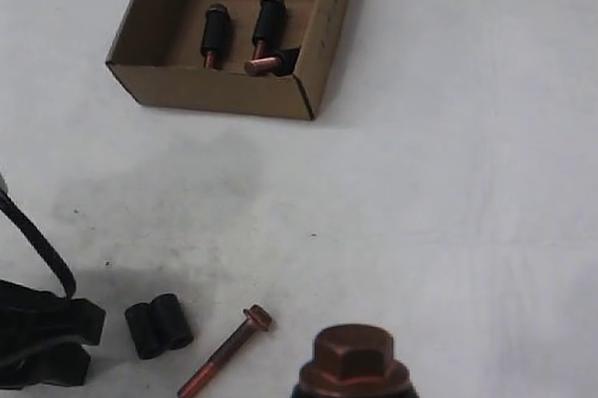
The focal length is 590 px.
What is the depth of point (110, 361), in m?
0.396
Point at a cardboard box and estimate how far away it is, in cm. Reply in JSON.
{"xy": [211, 86], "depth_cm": 43.0}
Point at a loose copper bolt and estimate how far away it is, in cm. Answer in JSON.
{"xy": [223, 353], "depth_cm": 37.6}
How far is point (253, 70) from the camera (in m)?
0.410
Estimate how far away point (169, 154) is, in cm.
45.4
